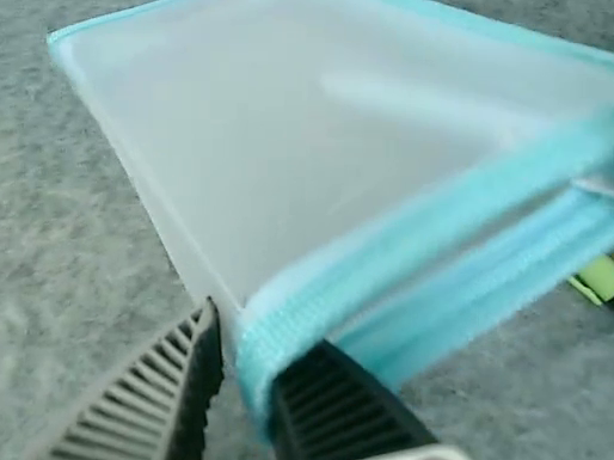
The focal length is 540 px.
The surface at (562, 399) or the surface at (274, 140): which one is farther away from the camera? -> surface at (274, 140)
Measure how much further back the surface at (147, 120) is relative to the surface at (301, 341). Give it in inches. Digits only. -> 3.8
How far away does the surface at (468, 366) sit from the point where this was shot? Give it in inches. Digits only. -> 6.3
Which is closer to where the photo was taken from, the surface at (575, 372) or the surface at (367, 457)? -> surface at (367, 457)
